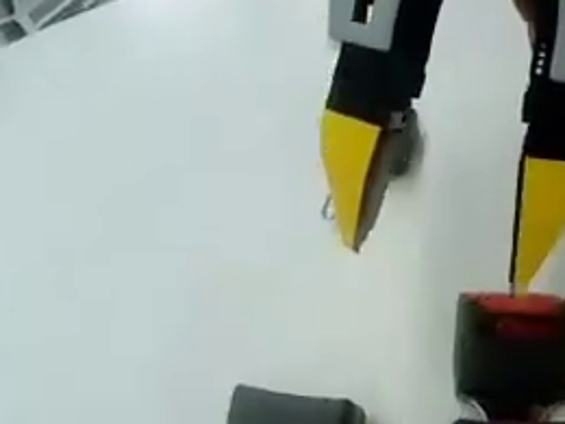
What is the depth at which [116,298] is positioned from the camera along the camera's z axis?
0.820 ft

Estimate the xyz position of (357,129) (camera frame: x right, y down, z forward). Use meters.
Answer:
(0.024, -0.027, 0.145)

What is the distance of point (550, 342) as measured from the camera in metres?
0.135

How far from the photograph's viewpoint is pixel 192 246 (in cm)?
25.7

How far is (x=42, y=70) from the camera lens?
539mm

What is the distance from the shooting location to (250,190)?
271 millimetres

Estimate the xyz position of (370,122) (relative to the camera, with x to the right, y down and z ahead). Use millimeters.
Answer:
(27, -28, 143)

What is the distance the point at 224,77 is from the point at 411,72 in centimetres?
25.0

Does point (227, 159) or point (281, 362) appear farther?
point (227, 159)

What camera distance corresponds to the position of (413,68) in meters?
0.140

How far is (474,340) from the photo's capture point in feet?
0.484

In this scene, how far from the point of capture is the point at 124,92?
40.3 cm

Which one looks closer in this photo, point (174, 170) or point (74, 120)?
point (174, 170)

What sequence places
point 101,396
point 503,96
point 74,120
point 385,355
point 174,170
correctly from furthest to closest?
point 74,120
point 174,170
point 503,96
point 101,396
point 385,355

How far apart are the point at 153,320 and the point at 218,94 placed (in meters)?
0.187

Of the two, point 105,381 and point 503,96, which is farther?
point 503,96

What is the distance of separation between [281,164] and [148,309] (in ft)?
0.376

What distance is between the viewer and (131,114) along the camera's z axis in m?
0.372

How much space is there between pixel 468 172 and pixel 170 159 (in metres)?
0.196

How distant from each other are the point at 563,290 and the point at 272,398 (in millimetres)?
135

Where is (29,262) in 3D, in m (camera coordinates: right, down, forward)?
(-0.187, 0.033, 0.297)

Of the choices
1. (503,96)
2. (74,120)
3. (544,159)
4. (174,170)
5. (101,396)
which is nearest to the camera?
(544,159)

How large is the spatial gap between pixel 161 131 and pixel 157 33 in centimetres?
20.1
